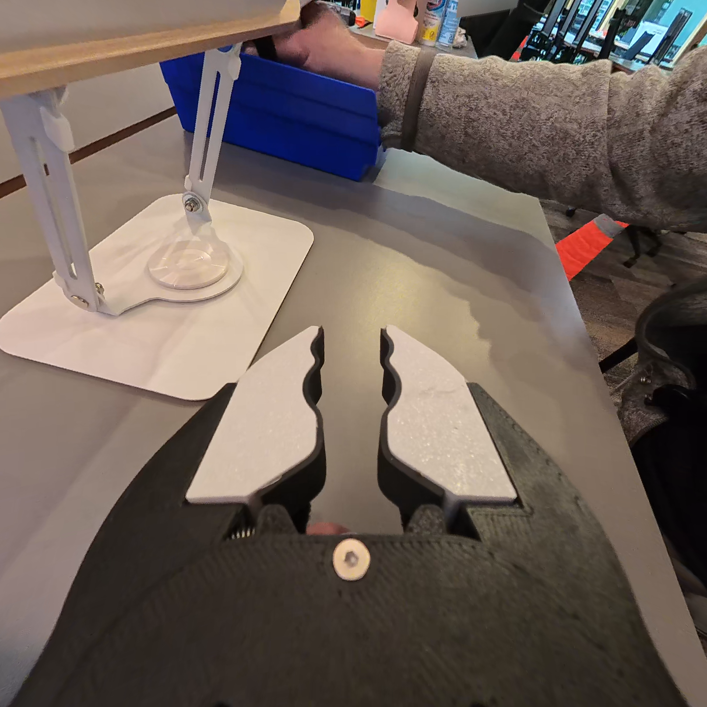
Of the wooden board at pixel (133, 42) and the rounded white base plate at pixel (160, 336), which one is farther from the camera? The rounded white base plate is more distant.
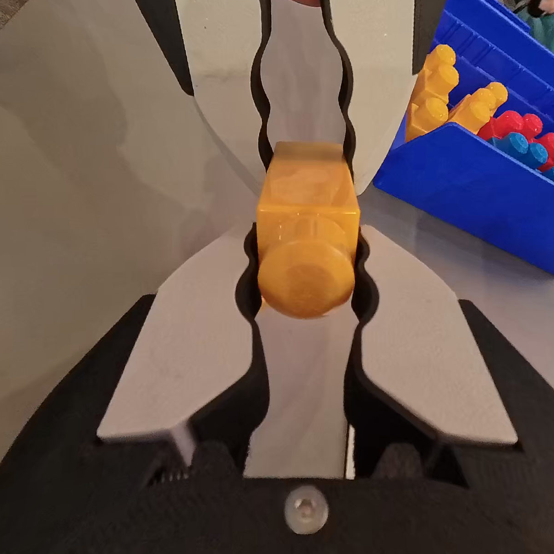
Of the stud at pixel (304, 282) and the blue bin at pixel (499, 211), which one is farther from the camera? The blue bin is more distant.
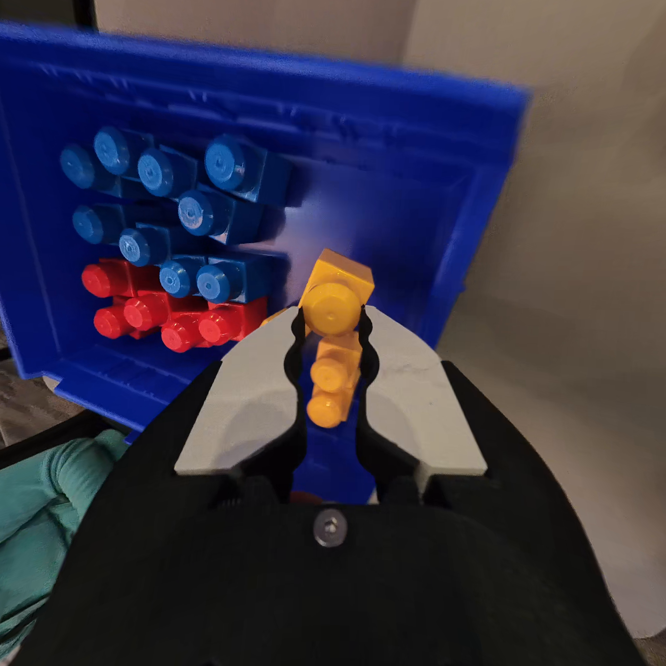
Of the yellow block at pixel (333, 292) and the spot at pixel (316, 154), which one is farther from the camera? The spot at pixel (316, 154) is more distant.
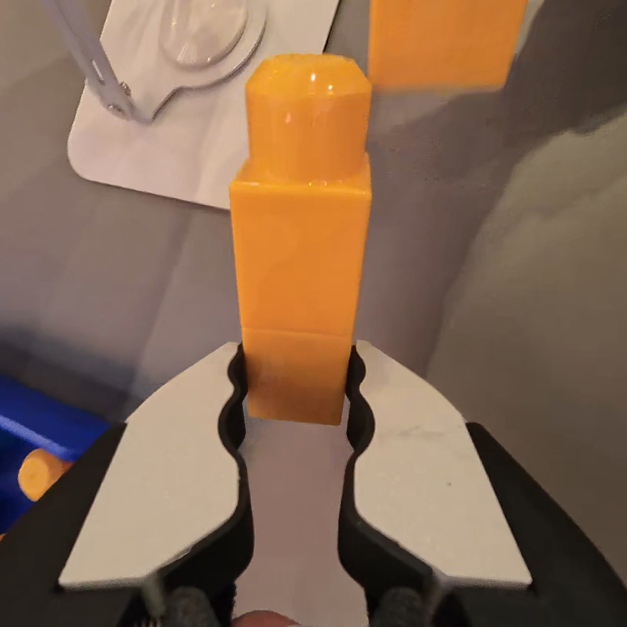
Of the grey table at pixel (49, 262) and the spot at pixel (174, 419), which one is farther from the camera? The grey table at pixel (49, 262) is more distant.
